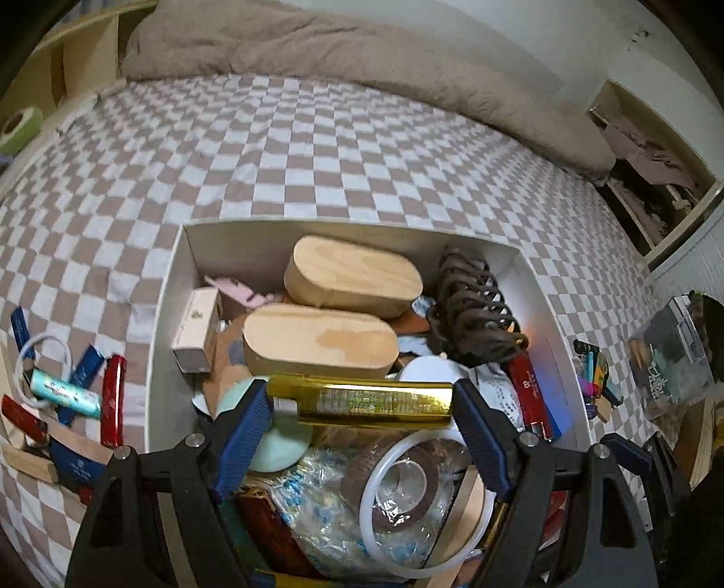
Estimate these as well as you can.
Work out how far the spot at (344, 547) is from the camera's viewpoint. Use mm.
100
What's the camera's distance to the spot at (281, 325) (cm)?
14.4
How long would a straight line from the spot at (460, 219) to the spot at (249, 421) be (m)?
0.407
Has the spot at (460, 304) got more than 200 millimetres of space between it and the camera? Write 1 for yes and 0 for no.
0
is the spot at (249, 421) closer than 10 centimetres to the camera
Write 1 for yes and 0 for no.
1
